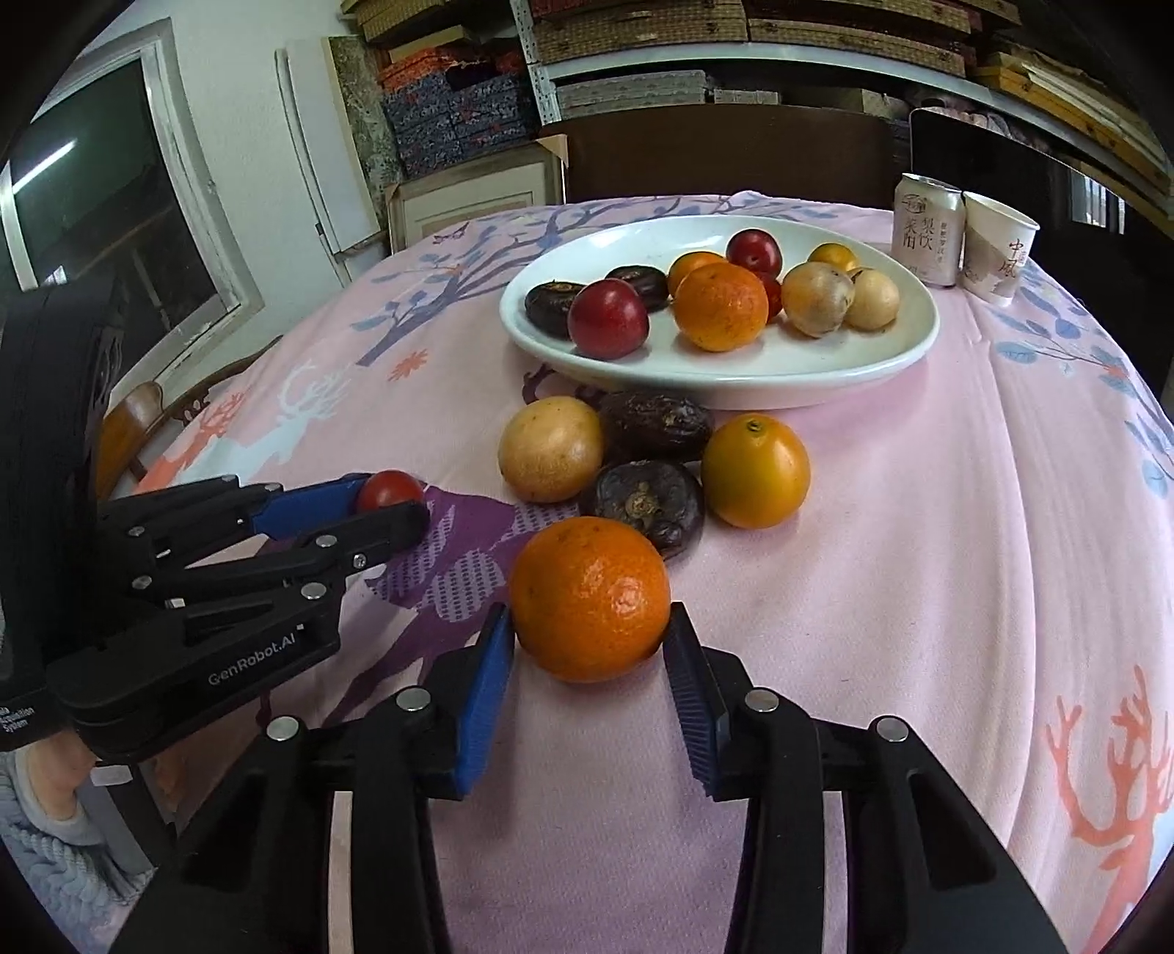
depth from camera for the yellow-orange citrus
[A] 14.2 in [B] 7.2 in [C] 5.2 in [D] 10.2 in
C
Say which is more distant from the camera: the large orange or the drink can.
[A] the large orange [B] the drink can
B
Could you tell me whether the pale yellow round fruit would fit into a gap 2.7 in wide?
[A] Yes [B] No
A
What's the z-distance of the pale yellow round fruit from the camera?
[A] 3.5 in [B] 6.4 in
B
